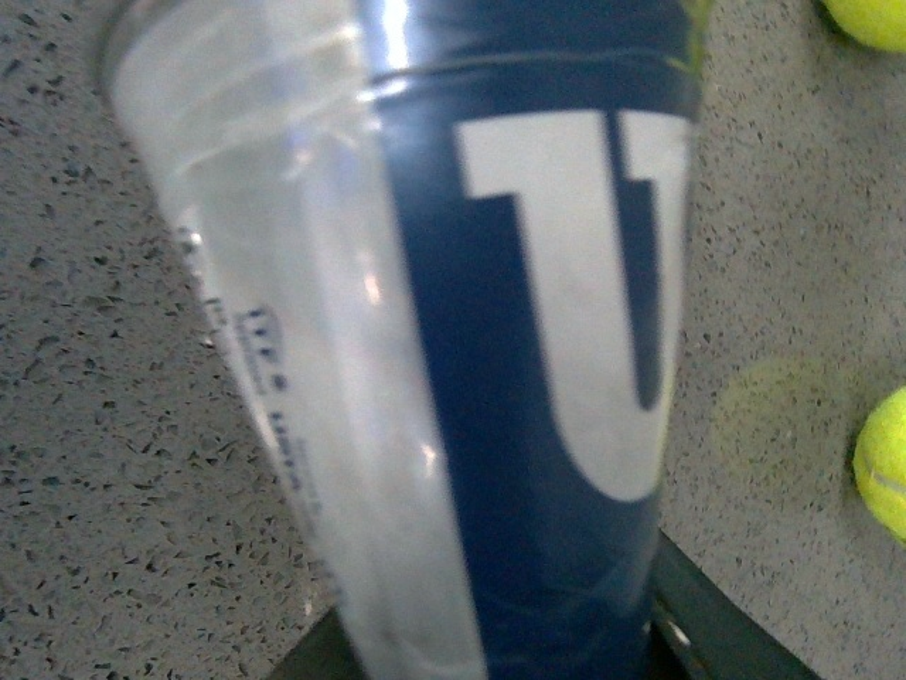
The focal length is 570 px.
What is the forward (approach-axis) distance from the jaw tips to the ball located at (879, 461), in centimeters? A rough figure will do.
7 cm
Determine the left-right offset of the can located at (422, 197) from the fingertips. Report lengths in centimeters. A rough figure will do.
left: 1 cm
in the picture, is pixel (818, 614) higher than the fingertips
no
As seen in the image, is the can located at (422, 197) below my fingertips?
no
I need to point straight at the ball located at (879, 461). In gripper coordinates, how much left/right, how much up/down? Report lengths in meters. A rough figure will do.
right: 0.14 m, down: 0.06 m
